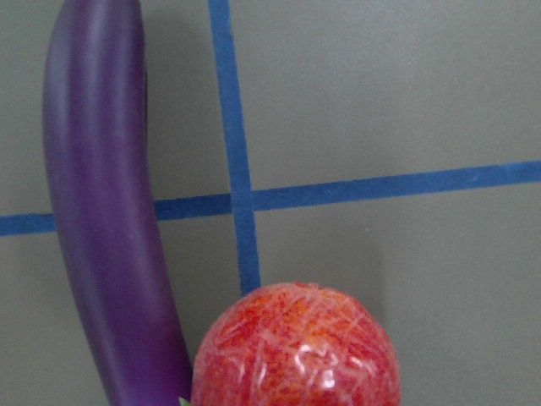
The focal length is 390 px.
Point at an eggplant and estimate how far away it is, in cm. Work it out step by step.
Pixel: (102, 212)
Opposite edges: (54, 212), (151, 198)
Size in the image = sqrt((151 - 54)^2 + (212 - 198)^2) = 98 px
Actual size ≈ 3.9 cm
Depth = focal length * actual size / size in the image = 390 * 3.9 / 98 = 15.5 cm
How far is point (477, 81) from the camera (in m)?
0.183
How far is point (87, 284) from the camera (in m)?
0.156
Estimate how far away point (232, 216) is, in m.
0.188
